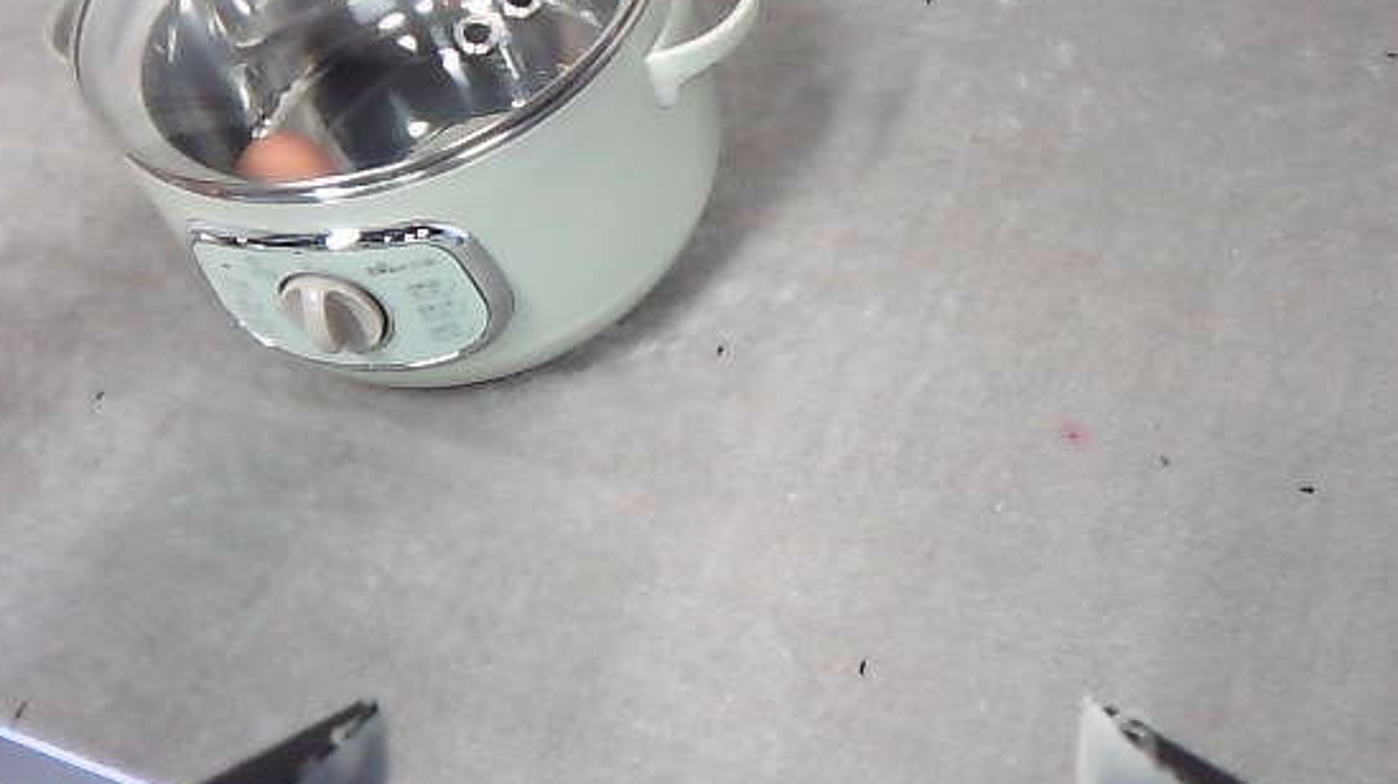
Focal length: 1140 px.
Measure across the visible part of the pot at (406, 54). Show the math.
Actual size ≈ 23.3 cm
Edges: (118, 145), (716, 145)
Apparent size = 716 - 118 = 598 px
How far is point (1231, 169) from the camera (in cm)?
51.8
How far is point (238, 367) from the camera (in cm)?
54.1
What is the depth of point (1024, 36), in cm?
57.5
